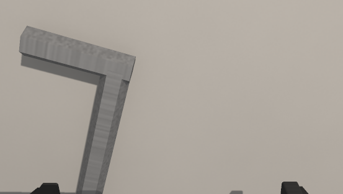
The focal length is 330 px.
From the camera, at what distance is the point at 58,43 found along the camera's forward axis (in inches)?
4.26

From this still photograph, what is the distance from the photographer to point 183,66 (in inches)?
4.65

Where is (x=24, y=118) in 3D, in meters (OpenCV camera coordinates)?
(-0.054, 0.008, 0.127)

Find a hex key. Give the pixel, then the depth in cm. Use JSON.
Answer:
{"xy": [101, 120], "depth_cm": 11.7}

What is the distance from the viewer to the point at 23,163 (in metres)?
0.134

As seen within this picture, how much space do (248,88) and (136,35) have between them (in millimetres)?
45

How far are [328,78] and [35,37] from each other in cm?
10.2

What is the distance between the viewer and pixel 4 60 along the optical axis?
118 millimetres

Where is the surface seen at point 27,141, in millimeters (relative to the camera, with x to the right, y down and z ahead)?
(-55, 17, 130)

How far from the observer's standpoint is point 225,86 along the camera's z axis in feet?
0.397

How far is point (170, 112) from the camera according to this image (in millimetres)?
125

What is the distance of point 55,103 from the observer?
12.4 cm

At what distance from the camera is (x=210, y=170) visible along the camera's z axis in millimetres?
135

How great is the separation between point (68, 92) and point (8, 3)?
0.034 meters
